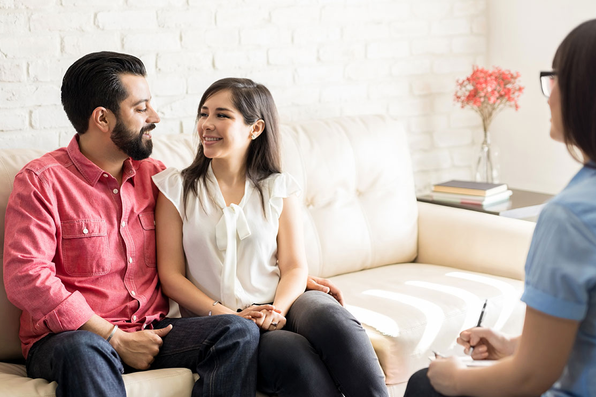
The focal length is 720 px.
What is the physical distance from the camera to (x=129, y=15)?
7.83 ft

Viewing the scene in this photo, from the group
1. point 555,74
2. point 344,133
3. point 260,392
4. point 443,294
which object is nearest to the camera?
point 555,74

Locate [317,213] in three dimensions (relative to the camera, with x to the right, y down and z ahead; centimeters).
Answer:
(6, 5, 242)

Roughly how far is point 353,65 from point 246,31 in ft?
1.66

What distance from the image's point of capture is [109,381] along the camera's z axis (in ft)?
4.95

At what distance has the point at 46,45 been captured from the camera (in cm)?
225

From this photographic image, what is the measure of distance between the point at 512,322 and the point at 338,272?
59 cm

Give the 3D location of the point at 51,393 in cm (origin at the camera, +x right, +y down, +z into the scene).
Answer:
(-52, 41, 151)

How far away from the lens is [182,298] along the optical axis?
1883 mm

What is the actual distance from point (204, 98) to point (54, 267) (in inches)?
25.4

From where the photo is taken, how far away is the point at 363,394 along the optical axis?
1.68 m

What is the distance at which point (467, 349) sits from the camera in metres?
1.44

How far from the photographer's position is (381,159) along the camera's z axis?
260cm

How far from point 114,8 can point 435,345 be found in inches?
58.0

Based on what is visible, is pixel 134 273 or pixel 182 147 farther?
pixel 182 147

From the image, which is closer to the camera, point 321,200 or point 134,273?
point 134,273

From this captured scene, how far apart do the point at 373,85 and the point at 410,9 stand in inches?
14.4

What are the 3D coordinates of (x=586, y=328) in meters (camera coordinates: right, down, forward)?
(0.43, 0.19, 1.08)

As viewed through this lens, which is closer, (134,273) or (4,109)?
(134,273)

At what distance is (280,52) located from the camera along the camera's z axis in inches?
108

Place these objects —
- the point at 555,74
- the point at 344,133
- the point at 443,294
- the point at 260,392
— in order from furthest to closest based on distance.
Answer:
the point at 344,133 > the point at 443,294 > the point at 260,392 > the point at 555,74

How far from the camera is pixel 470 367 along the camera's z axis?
4.09ft

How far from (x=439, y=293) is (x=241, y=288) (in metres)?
0.62
